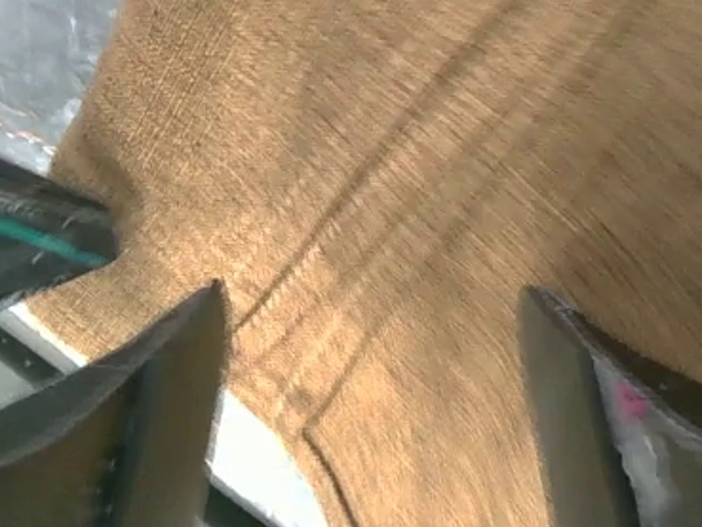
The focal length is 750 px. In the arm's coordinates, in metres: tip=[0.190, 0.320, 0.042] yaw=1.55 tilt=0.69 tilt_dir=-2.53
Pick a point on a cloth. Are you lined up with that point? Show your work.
Cloth: at (617, 27)
Where the gripper would land if it went straight down: (415, 266)
Gap right in the picture: about 0.039 m
Gap up in the picture: about 0.054 m
Picture right, in the arm's axes = (cos(yaw), sin(yaw)) = (cos(1.55), sin(1.55)) = (0.021, 1.000)
Picture up, in the arm's axes = (-sin(yaw), cos(yaw)) = (-1.000, 0.021)
Move = gap right * picture right + gap up * picture up = 0.039 * (0.021, 1.000) + 0.054 * (-1.000, 0.021) = (-0.053, 0.040) m
Goal = tip + move = (0.190, 0.320) + (-0.053, 0.040) = (0.137, 0.360) m
Length of the move = sqrt((-0.053)^2 + 0.040^2) = 0.066 m
Lined up (within 0.02 m)? 0.066 >= 0.02, so no
